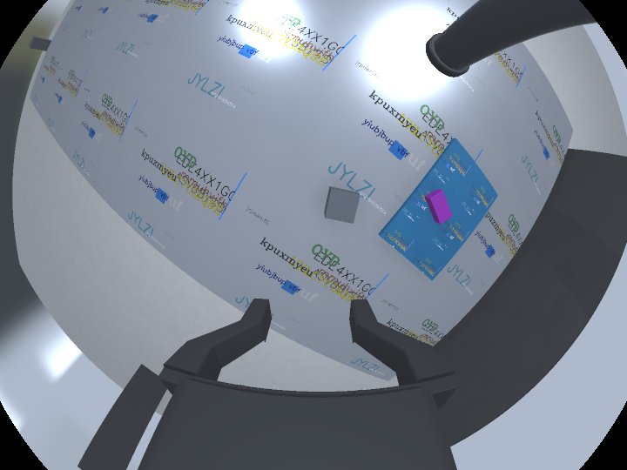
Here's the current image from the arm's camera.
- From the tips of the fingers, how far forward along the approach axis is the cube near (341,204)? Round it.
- Around 22 centimetres.
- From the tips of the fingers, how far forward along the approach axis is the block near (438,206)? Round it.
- Around 23 centimetres.
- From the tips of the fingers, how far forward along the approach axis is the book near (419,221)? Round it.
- Around 25 centimetres.
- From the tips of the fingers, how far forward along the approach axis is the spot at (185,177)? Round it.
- Around 26 centimetres.
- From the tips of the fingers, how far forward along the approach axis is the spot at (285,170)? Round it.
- Around 26 centimetres.
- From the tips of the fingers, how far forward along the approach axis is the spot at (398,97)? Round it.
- Around 27 centimetres.
